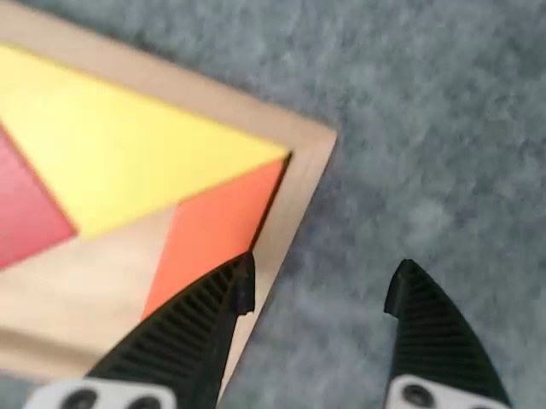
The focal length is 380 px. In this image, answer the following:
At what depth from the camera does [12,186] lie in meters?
0.115

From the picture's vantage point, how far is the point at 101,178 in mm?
115

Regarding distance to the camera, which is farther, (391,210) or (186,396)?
(391,210)

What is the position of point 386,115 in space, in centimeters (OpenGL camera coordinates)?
(3.3, 2.8, -12.0)

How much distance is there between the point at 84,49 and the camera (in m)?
0.102

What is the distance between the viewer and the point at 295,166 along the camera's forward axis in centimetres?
11.6

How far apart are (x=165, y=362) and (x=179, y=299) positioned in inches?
0.80

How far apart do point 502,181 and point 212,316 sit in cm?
10.4

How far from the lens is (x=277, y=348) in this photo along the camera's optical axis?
15.0 centimetres

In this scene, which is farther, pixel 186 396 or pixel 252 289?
pixel 252 289

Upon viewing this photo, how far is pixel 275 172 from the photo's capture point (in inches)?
4.58

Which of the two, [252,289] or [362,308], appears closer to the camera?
[252,289]

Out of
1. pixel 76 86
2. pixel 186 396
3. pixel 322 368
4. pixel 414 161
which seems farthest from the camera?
pixel 322 368

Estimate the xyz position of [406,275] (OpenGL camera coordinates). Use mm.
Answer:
(37, -21, -115)

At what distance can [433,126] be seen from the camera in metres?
0.122

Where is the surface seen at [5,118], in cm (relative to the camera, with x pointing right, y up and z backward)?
(-7.7, 2.4, -10.7)

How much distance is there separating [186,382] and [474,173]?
0.354ft

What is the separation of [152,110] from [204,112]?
0.014 m

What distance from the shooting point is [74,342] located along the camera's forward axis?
0.142 metres

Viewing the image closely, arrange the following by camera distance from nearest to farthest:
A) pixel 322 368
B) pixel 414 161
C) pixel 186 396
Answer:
pixel 186 396, pixel 414 161, pixel 322 368

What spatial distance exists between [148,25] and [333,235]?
86 millimetres

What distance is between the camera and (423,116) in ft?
0.397

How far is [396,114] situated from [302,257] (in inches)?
2.26
